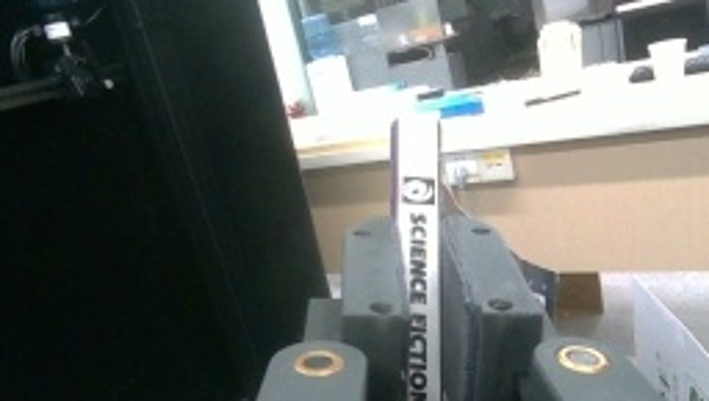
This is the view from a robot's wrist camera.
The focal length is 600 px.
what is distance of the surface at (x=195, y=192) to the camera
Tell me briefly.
The estimated depth of the surface at (x=195, y=192) from the camera is 1341 mm.
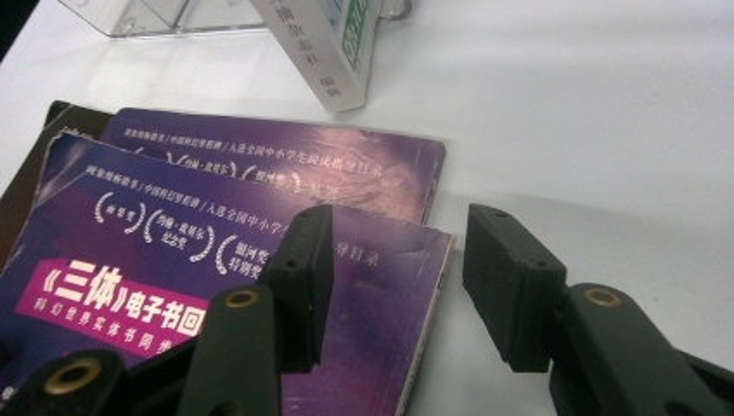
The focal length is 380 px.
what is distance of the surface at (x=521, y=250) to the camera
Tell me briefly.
The estimated depth of the surface at (x=521, y=250) from the camera is 72 mm.
